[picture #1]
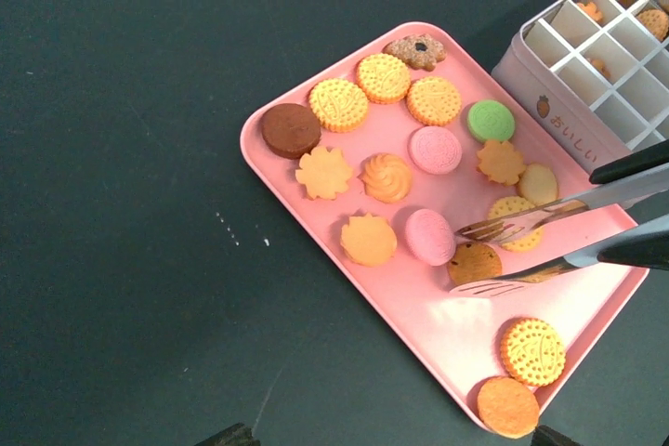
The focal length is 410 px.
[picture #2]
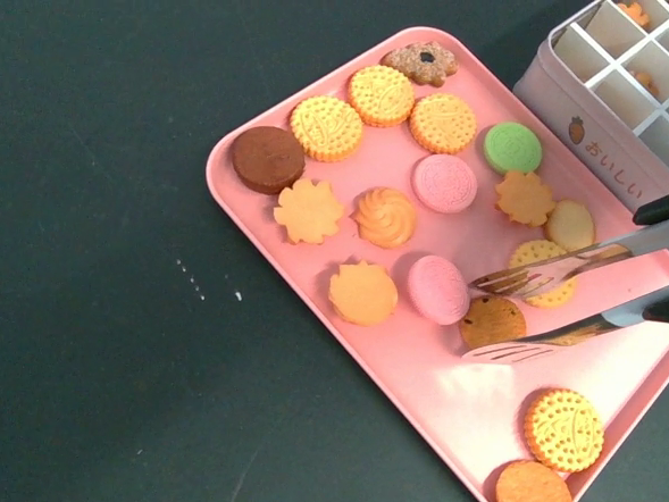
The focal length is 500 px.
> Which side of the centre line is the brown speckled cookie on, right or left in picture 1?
Right.
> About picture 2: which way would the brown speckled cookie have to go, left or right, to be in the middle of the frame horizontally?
Left.
